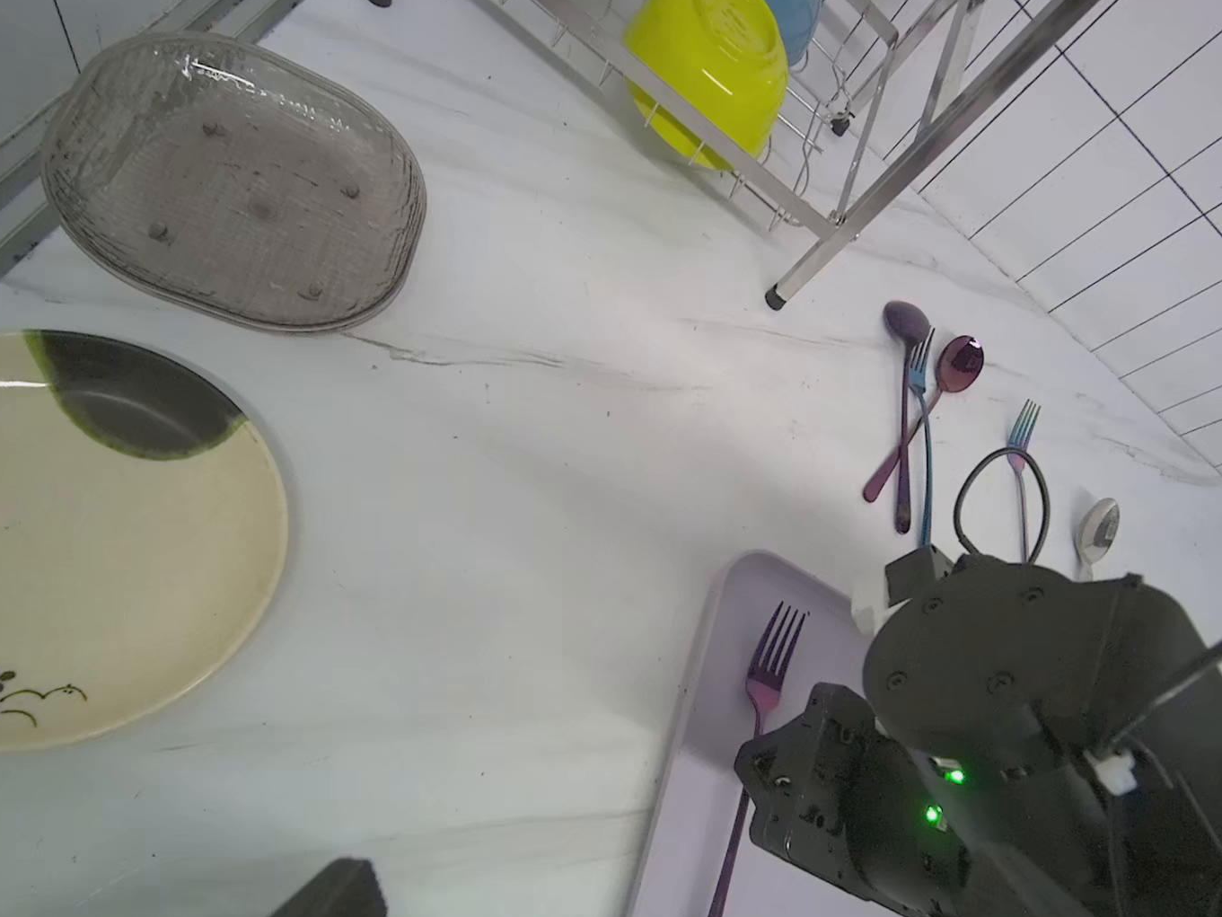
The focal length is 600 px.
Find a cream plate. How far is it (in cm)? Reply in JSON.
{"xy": [23, 527], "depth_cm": 22.9}
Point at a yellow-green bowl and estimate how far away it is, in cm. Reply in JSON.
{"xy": [706, 41], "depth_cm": 35.3}
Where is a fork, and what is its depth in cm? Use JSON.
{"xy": [766, 674], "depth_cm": 36.2}
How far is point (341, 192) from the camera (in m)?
0.32
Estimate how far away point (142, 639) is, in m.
0.24
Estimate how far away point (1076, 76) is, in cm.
49.5
